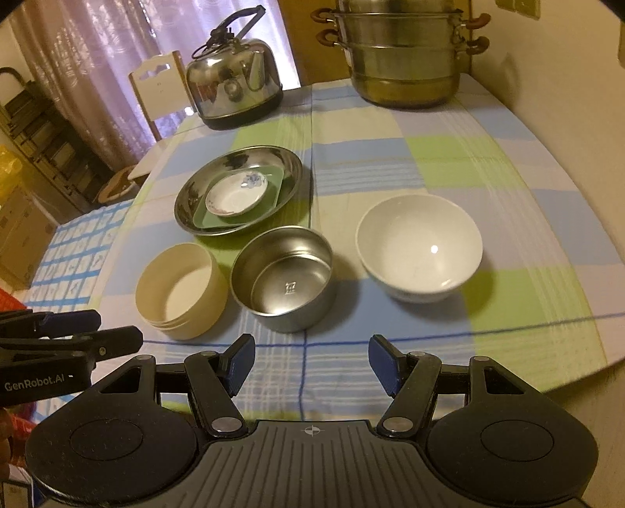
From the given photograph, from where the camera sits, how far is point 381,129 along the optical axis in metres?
0.492

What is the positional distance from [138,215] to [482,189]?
60.3cm

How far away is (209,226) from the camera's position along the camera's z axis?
42.3 cm

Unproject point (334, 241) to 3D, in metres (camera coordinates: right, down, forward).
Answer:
(0.029, -0.036, 0.361)

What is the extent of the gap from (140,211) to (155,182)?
91mm

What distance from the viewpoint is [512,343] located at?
23.8 cm

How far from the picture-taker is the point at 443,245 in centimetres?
27.9

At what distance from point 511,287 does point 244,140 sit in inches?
21.91

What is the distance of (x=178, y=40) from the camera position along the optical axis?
109.8cm

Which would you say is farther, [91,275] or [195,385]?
[91,275]

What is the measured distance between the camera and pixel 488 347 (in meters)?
0.244

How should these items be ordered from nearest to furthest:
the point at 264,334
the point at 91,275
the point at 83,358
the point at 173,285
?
the point at 83,358
the point at 264,334
the point at 173,285
the point at 91,275

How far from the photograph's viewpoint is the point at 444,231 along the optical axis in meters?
0.280

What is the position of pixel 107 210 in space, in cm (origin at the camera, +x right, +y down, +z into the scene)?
(-93.2, -27.4, 108.1)

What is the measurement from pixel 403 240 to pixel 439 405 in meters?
0.170

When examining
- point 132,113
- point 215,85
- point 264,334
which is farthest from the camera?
point 132,113

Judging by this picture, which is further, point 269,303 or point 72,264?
point 72,264

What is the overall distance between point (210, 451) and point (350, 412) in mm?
226

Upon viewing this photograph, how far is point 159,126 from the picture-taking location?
1.540m

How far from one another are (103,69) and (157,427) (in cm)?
208.7

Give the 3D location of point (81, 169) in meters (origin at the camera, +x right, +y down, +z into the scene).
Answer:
(-1.784, -0.781, 1.648)

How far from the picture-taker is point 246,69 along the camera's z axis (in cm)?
50.9

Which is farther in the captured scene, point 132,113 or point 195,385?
point 132,113
